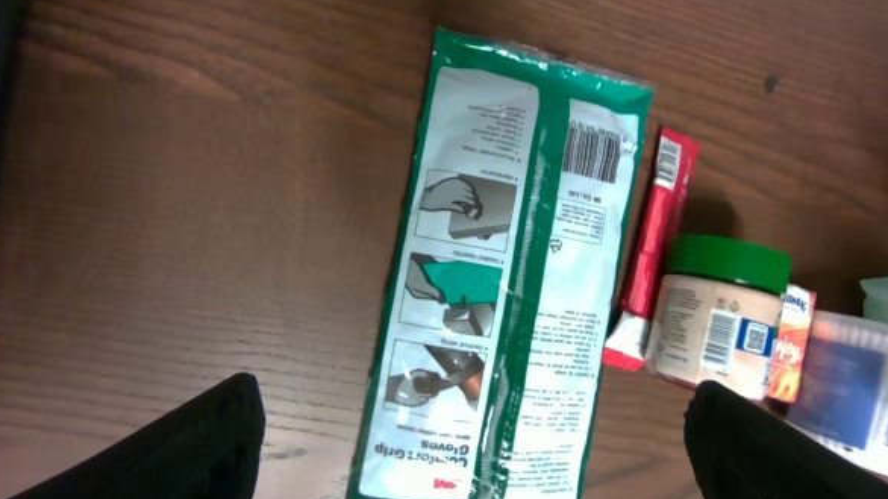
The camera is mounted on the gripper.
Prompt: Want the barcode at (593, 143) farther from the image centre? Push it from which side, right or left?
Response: left

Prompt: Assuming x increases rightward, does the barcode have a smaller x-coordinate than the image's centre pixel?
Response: no

